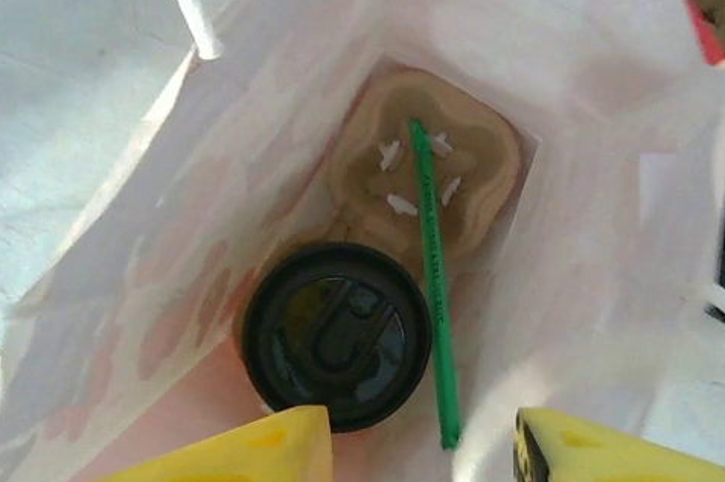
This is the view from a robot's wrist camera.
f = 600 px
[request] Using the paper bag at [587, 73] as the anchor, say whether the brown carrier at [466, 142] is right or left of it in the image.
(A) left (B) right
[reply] (A)
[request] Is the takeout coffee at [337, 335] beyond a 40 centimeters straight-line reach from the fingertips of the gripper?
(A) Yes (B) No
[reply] (B)
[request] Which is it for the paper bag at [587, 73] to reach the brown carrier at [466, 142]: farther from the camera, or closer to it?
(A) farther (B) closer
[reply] (A)
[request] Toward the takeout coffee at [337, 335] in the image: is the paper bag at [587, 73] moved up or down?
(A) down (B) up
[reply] (A)
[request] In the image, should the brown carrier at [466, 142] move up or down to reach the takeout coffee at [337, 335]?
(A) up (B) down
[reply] (B)
